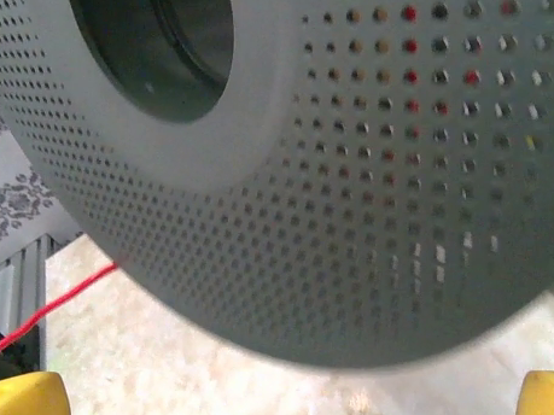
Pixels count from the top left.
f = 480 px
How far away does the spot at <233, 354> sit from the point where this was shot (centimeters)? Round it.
44
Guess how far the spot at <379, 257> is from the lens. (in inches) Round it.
3
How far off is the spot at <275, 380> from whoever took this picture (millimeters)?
403
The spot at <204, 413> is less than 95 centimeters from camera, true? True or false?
True
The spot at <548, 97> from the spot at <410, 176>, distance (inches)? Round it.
1
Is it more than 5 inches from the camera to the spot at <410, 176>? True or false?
False
